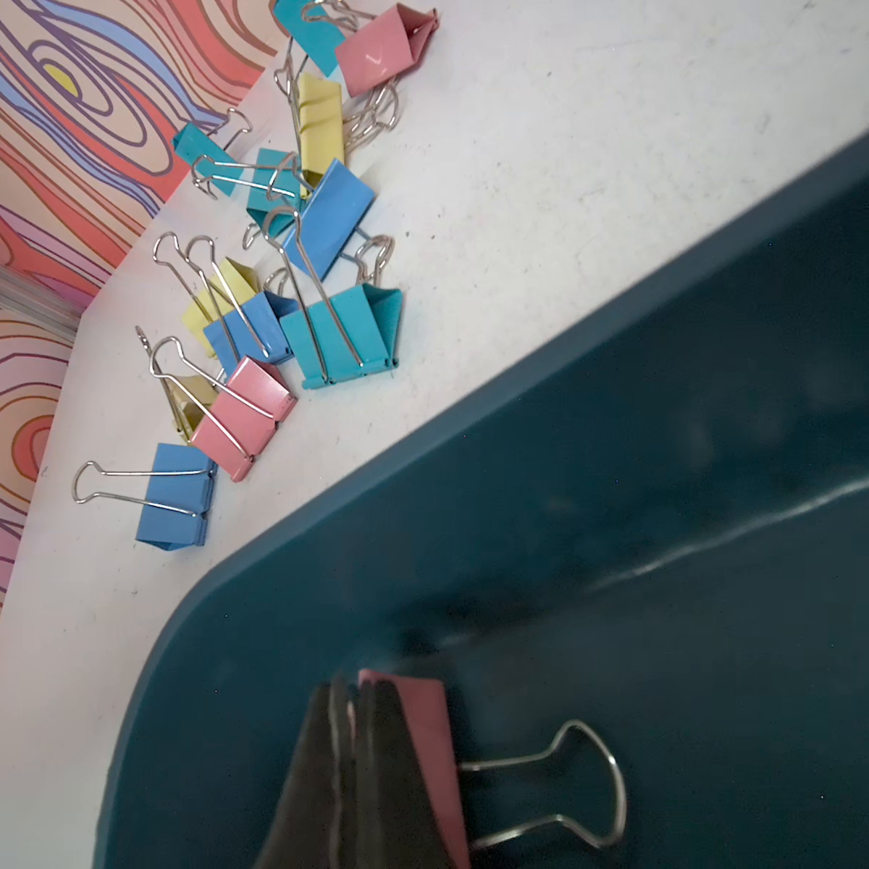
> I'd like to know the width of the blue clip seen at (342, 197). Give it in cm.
Close to 2.6 cm.
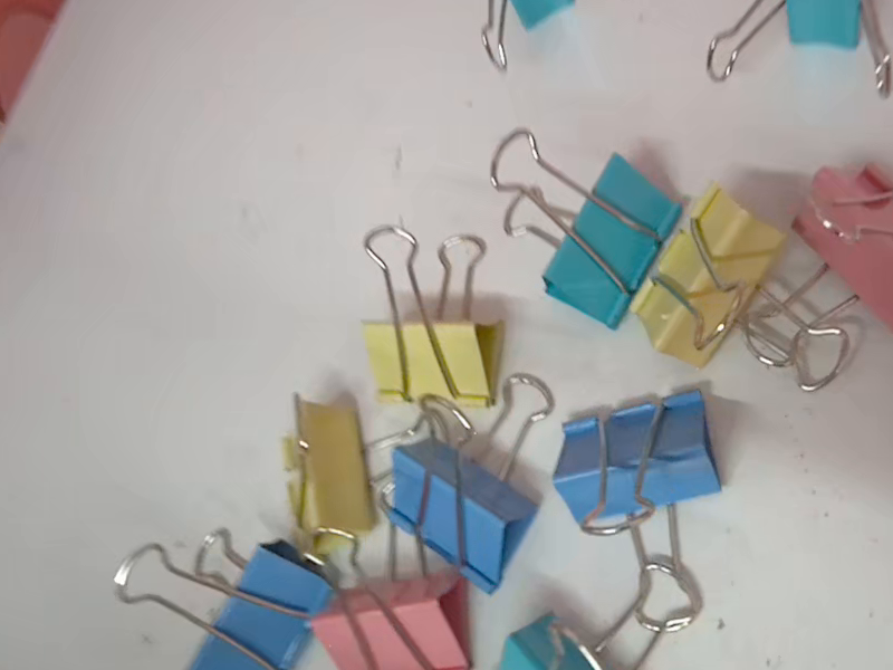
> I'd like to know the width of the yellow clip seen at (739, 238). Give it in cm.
Close to 3.4 cm.
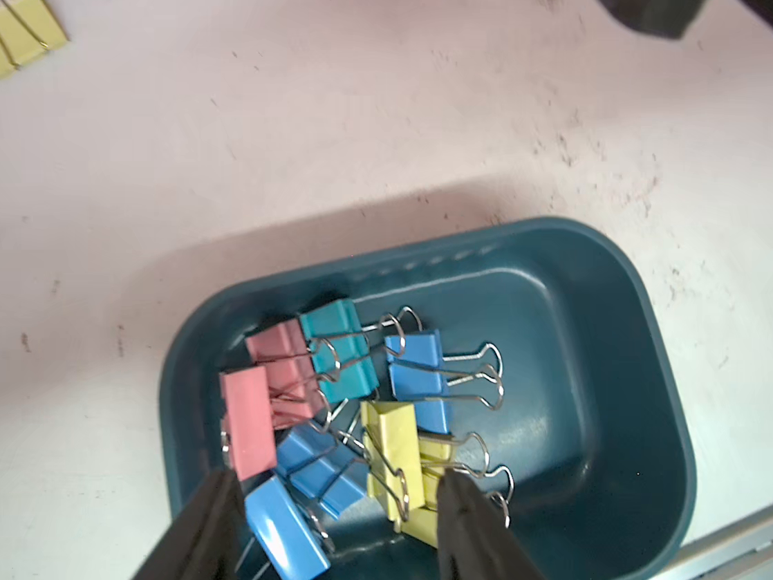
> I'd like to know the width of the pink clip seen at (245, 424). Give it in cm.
Close to 2.7 cm.
